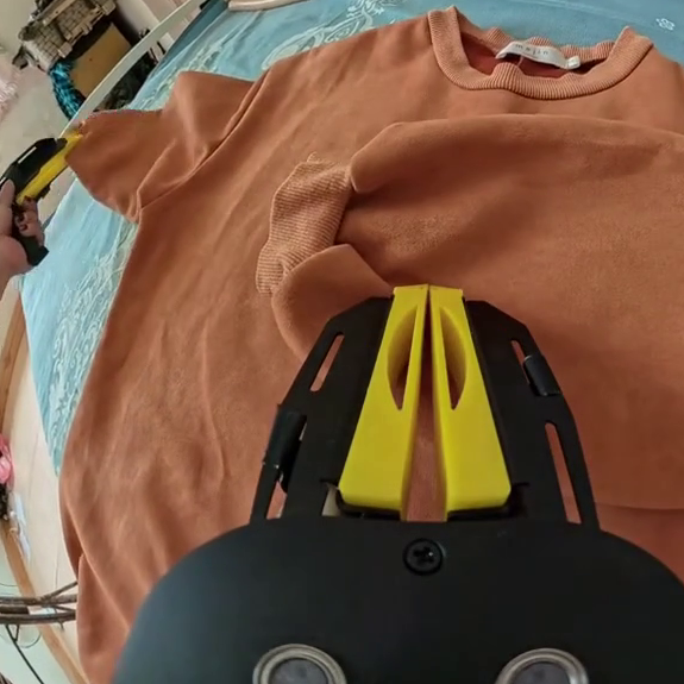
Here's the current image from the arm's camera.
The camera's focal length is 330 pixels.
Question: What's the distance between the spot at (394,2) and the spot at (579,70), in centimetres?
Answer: ~29.5 cm

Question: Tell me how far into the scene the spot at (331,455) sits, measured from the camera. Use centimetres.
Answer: ~7.2 cm

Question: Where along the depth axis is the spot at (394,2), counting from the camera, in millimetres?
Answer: ~297 mm

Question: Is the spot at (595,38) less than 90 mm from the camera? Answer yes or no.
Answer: No

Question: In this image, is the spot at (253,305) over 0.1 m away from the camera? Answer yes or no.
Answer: Yes

